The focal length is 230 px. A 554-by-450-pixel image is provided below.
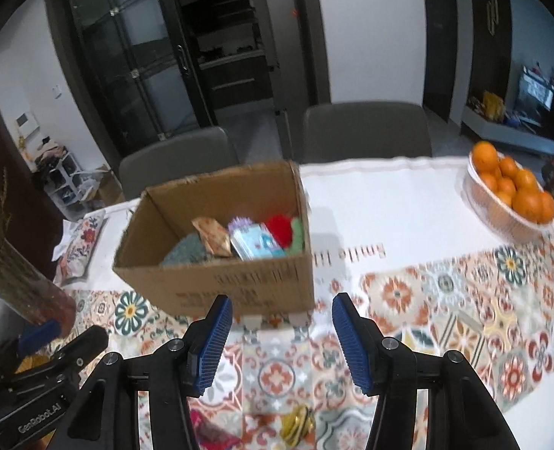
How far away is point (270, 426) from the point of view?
21.1 cm

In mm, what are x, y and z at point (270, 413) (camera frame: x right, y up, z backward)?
(-10, -235, -224)

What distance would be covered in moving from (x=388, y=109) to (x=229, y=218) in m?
0.50

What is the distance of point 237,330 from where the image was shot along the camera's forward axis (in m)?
0.31

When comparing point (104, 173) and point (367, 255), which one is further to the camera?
point (104, 173)

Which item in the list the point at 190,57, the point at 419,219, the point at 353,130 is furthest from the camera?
the point at 190,57

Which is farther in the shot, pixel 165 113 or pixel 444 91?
pixel 444 91

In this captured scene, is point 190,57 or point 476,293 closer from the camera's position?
point 476,293

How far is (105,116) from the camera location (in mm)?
1192

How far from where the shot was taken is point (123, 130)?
1326 millimetres

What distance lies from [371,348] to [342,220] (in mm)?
358

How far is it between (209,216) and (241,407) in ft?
0.94

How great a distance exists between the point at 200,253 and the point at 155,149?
407mm

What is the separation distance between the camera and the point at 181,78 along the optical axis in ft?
3.67

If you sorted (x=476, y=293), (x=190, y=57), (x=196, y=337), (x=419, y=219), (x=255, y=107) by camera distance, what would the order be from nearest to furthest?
(x=196, y=337)
(x=476, y=293)
(x=419, y=219)
(x=190, y=57)
(x=255, y=107)

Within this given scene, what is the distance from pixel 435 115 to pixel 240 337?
3257mm

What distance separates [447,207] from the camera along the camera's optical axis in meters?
0.39

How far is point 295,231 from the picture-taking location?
31.8 centimetres

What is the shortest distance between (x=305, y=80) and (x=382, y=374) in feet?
5.10

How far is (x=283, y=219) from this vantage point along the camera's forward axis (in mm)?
334

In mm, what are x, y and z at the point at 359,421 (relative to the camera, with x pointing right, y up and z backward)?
(100, -238, -196)

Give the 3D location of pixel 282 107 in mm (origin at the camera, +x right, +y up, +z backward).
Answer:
(33, 797, -1448)

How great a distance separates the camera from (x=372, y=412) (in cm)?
20.1
